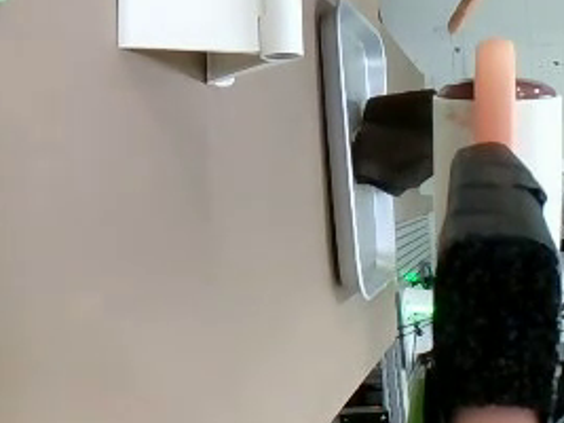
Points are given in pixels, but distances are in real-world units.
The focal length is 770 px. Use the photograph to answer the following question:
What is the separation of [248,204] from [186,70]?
142mm

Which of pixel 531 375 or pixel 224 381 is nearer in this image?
pixel 531 375

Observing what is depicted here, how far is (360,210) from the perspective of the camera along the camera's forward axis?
1.000 m

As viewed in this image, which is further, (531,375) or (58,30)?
(58,30)

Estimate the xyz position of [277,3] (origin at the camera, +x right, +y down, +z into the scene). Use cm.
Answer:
(-0.5, -11.9, 43.3)

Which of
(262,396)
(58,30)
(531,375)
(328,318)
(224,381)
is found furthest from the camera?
(328,318)

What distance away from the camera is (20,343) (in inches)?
12.58

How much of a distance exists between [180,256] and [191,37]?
140mm

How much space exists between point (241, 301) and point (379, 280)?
49.3 cm

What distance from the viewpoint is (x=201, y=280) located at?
0.514 metres

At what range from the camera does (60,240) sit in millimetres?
357

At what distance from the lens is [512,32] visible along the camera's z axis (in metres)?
3.831

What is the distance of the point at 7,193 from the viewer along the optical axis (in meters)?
0.319

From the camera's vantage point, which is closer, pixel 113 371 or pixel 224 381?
pixel 113 371

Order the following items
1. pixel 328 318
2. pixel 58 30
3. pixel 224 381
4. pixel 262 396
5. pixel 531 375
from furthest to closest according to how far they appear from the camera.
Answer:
pixel 328 318 > pixel 262 396 > pixel 224 381 > pixel 58 30 > pixel 531 375

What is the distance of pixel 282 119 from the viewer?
2.328ft

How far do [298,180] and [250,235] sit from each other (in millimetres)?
155

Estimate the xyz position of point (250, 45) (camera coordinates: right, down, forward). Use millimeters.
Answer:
(-20, -95, 439)

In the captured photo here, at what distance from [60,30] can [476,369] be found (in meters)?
0.313

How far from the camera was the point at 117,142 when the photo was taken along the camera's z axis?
0.414m

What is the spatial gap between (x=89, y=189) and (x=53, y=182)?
0.033 meters

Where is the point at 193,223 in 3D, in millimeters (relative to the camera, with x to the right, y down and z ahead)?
(-59, 8, 509)

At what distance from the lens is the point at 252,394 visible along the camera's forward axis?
0.592m
